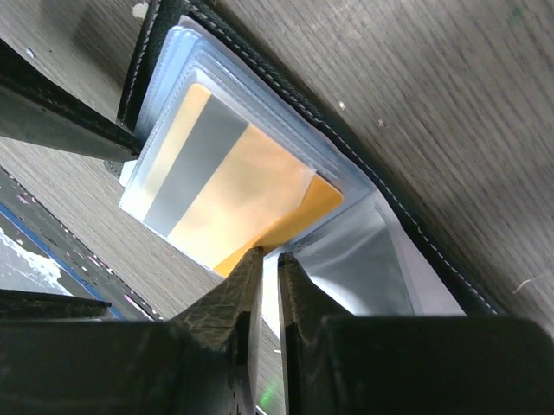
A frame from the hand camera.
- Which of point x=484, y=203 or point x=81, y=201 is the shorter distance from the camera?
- point x=484, y=203
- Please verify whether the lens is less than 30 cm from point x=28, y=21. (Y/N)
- Y
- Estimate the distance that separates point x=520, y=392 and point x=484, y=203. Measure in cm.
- 8.2 cm
